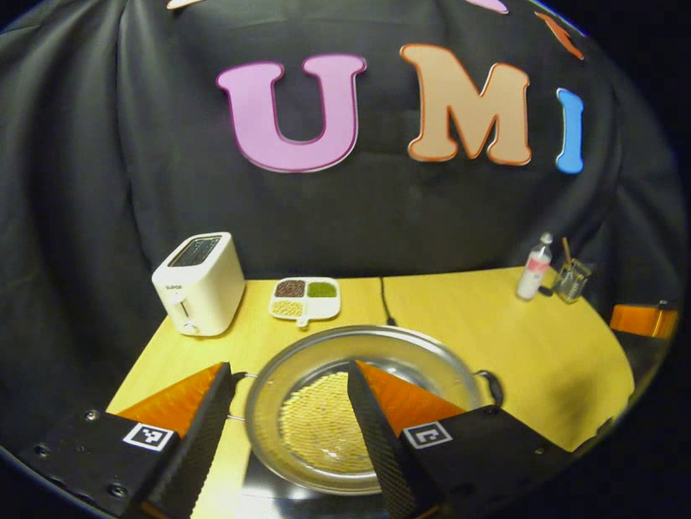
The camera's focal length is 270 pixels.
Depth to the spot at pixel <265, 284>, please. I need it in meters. 0.646 meters
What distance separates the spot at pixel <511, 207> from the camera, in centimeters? 60.2 centimeters
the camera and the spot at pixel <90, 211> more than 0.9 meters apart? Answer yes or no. no
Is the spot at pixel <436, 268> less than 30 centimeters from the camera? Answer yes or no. no
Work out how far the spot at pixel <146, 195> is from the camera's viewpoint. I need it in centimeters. 50.2 centimeters
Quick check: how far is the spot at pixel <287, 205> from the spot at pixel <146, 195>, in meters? 0.360 meters
